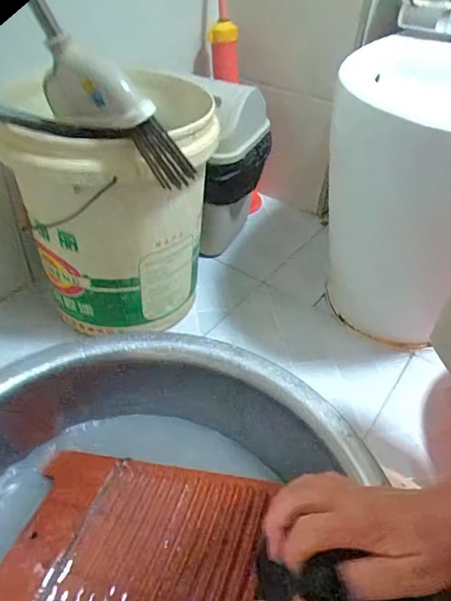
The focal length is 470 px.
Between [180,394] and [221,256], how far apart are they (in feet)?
1.416

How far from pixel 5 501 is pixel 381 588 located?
42.3cm

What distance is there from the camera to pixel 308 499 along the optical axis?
1.097 ft

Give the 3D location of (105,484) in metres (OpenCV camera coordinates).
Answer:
(-0.131, 0.202, 0.510)

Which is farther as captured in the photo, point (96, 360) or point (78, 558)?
point (96, 360)

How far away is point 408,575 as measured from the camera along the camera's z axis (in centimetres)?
29.3

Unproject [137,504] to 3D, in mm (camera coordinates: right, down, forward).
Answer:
(-90, 210, 480)

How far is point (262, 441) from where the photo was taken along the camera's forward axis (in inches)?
22.65

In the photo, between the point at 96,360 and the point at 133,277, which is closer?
the point at 96,360

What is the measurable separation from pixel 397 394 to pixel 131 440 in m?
0.440

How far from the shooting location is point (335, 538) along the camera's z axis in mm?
304

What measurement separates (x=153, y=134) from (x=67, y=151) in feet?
0.355

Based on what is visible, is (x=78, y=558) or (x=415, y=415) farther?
(x=415, y=415)

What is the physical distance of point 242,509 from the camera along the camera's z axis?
0.431 meters

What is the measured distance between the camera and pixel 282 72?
119.7 cm

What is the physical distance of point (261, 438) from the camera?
57.6 centimetres

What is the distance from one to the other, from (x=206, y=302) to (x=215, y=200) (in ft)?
0.637

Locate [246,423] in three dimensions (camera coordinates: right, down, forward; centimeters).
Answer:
(2.6, 15.4, 58.7)

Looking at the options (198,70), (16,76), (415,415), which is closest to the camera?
(16,76)

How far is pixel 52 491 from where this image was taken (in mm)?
537

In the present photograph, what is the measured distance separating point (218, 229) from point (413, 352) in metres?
0.441

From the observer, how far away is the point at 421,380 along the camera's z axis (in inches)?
30.74

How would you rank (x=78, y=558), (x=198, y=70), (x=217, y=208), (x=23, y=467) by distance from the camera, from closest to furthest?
(x=78, y=558)
(x=23, y=467)
(x=217, y=208)
(x=198, y=70)
